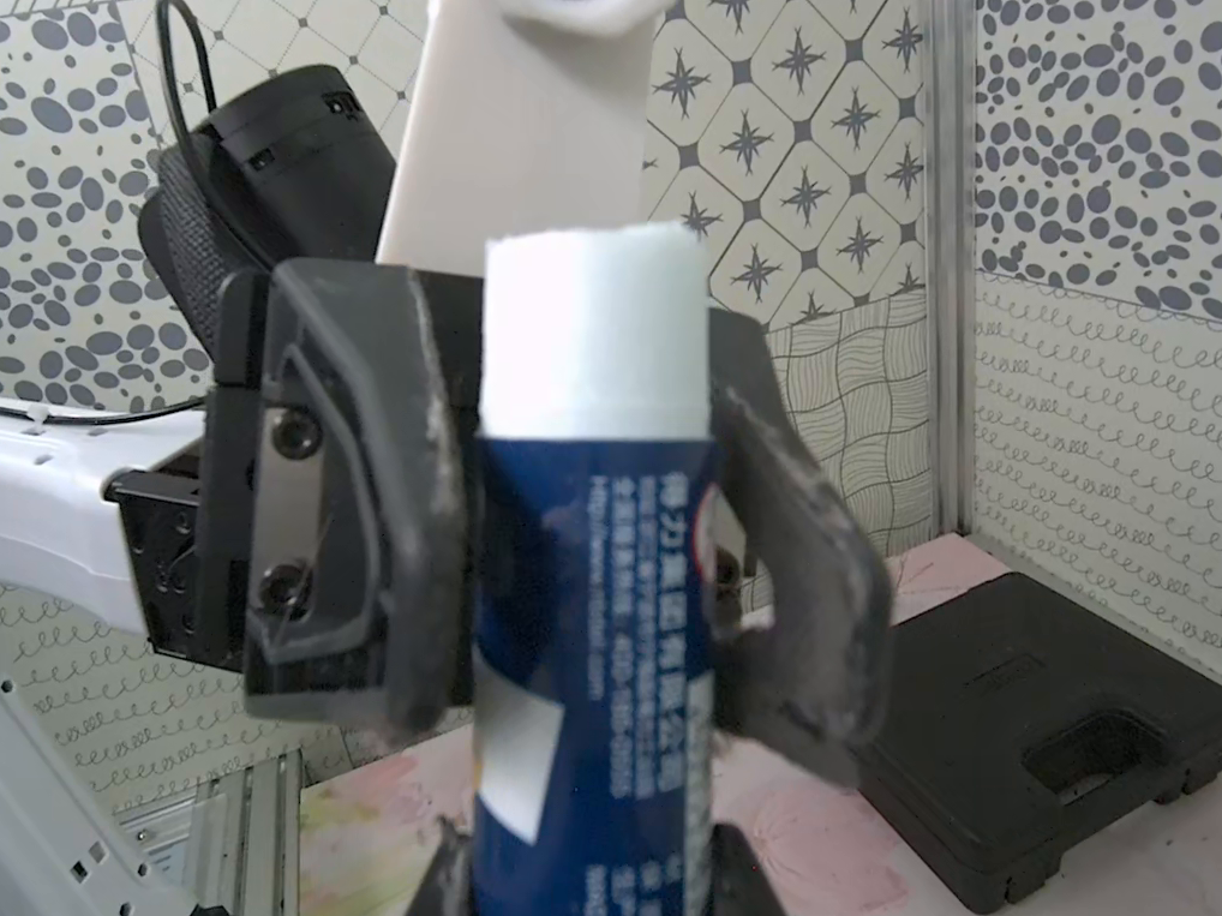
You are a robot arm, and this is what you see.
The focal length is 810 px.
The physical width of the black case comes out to 0.233 m.
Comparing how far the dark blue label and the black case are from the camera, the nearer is the dark blue label.
